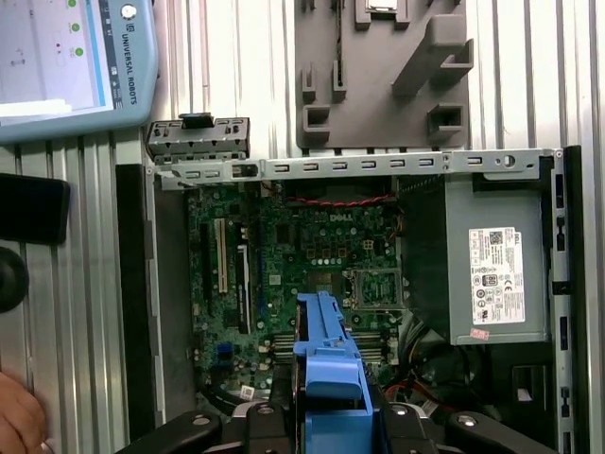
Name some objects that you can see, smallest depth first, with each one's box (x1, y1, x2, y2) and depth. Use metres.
black plastic bracket: [391, 14, 466, 99]; 0.310 m
green motherboard: [188, 183, 406, 398]; 0.386 m
black plastic bracket: [430, 40, 475, 90]; 0.410 m
black plastic bracket: [302, 105, 331, 144]; 0.412 m
robot teach pendant tablet: [0, 0, 158, 145]; 0.429 m
black plastic bracket: [427, 103, 463, 144]; 0.433 m
black plastic bracket: [332, 61, 347, 103]; 0.434 m
black plastic bracket: [354, 0, 410, 31]; 0.436 m
black plastic bracket: [301, 62, 317, 104]; 0.438 m
black smartphone: [0, 173, 70, 245]; 0.447 m
black round object: [0, 248, 29, 313]; 0.454 m

